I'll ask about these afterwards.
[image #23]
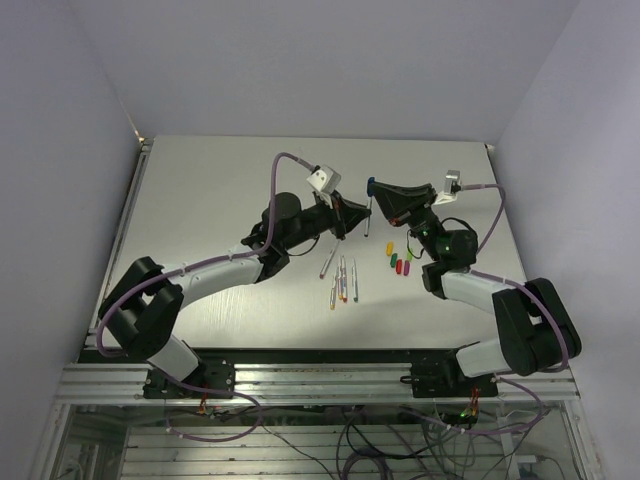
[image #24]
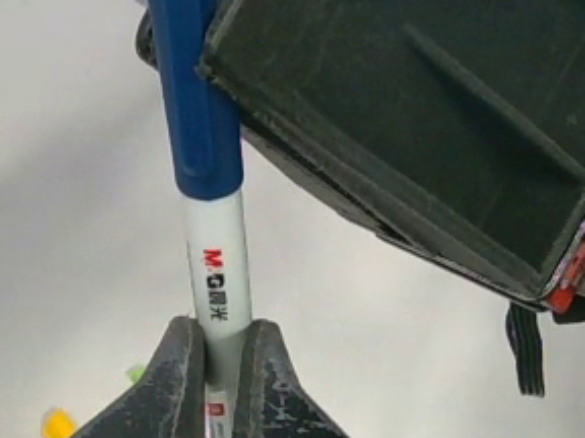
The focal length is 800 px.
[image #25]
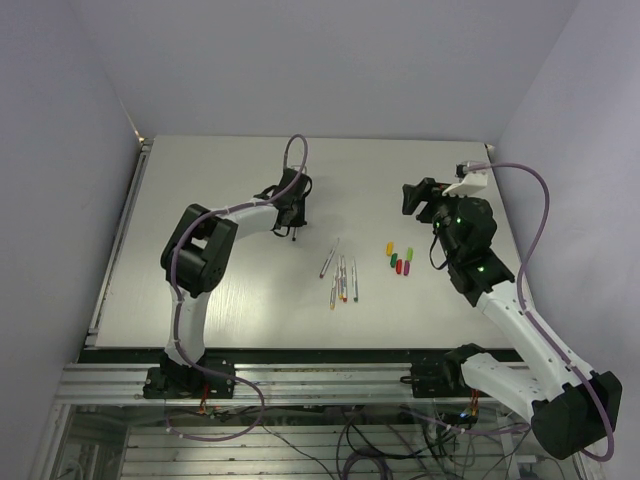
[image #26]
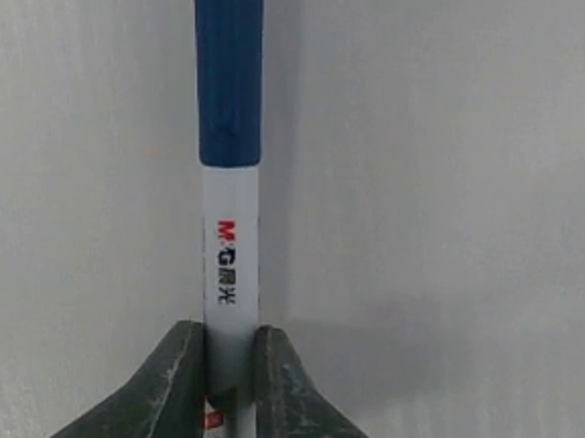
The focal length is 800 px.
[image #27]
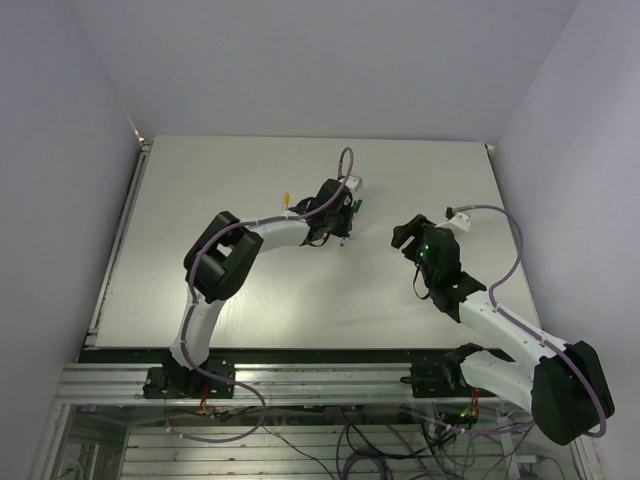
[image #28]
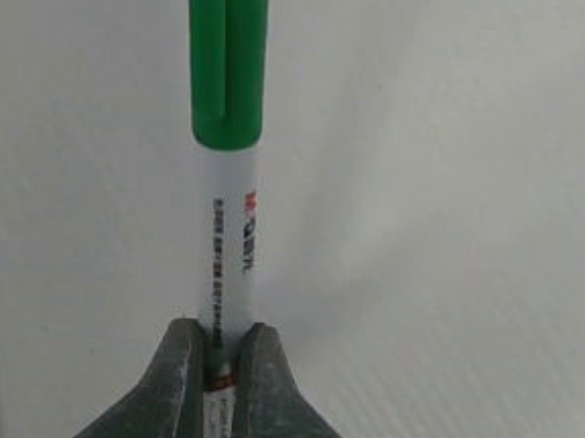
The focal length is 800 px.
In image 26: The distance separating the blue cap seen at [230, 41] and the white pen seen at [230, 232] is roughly 3.2 centimeters.
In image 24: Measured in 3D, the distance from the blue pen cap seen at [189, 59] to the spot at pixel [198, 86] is 0.4 centimeters.
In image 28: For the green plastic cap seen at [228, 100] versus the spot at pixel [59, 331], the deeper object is the spot at pixel [59, 331].
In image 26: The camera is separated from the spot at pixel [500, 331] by 16.3 centimeters.
